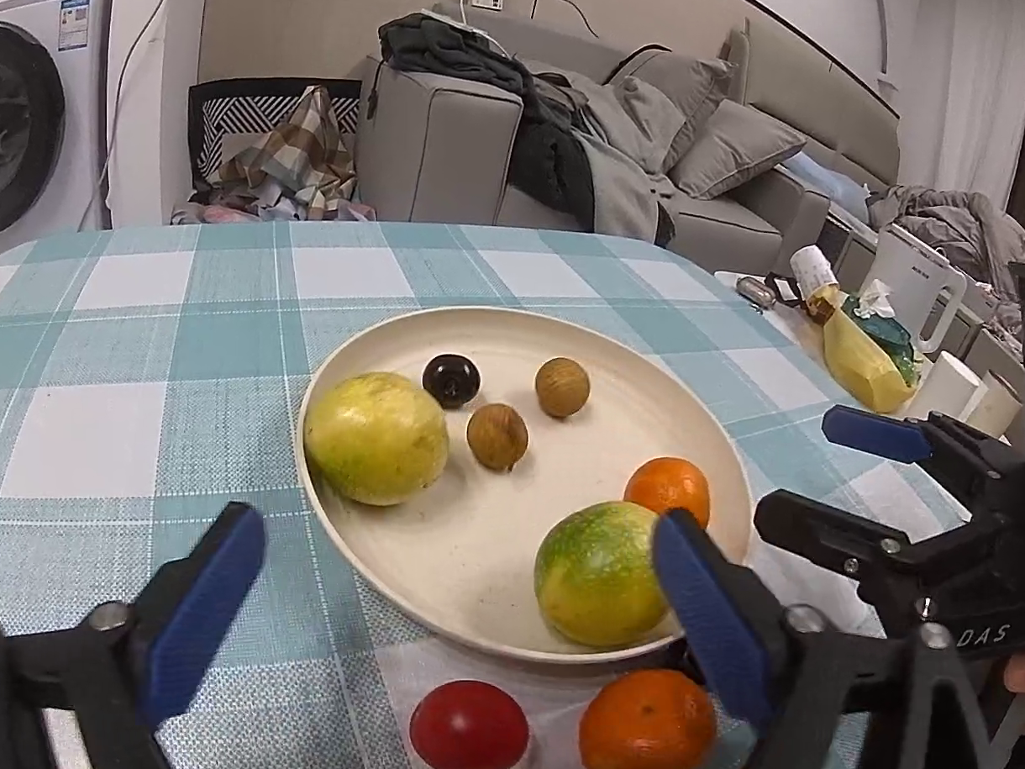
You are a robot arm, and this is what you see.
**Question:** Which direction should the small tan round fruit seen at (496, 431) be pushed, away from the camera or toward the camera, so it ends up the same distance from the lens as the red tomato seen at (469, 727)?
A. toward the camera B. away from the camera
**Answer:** A.

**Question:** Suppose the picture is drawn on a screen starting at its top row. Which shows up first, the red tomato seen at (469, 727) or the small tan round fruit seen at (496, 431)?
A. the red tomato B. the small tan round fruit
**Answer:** B.

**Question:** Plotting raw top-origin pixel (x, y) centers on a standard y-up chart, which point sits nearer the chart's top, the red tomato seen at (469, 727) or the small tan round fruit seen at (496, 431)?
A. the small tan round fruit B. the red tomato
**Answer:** B.

